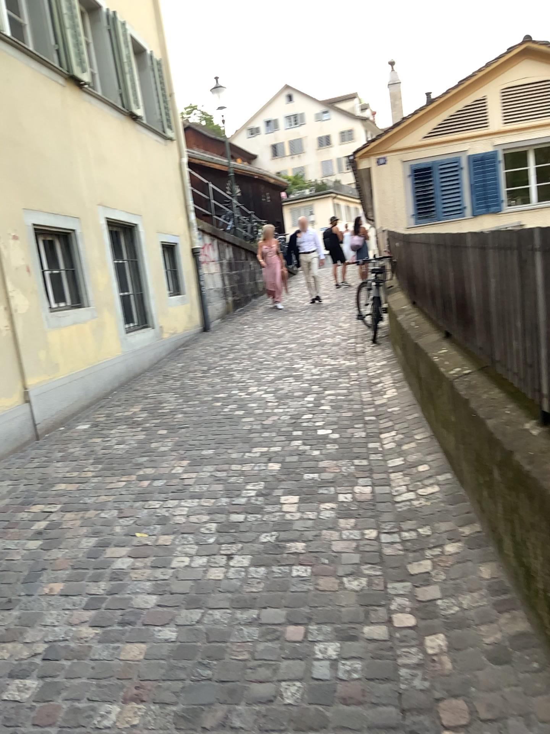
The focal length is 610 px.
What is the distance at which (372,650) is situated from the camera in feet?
6.92

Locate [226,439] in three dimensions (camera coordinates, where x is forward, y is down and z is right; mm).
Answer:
(4480, 540, -365)

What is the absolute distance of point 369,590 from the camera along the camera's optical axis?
2.45 metres

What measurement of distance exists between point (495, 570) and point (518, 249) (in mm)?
1224

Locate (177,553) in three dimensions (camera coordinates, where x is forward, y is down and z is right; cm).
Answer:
(289, 89, -47)

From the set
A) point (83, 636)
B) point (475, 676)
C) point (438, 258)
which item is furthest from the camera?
point (438, 258)

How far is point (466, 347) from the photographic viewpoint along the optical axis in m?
3.14

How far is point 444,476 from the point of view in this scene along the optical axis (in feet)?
10.8

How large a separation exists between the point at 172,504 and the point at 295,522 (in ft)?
2.50

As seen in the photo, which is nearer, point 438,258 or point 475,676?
point 475,676

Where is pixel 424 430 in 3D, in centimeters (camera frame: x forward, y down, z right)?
(407, 43, 99)

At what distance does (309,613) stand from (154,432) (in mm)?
2711

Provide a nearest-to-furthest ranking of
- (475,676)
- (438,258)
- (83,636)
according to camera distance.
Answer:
(475,676) → (83,636) → (438,258)

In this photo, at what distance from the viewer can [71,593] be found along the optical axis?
104 inches

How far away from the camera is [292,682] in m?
2.00

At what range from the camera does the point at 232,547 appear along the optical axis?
9.51ft

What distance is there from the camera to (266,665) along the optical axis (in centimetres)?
209

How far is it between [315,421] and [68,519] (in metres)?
1.97

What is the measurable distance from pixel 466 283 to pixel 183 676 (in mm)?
2079

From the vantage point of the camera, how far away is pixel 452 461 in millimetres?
3213

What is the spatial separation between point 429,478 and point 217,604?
4.61ft

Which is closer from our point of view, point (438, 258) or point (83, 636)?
point (83, 636)
